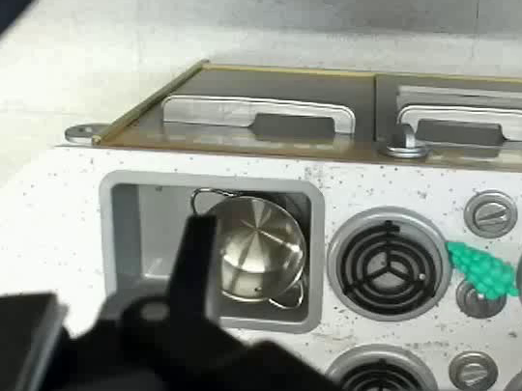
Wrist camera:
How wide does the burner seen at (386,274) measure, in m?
0.121 m
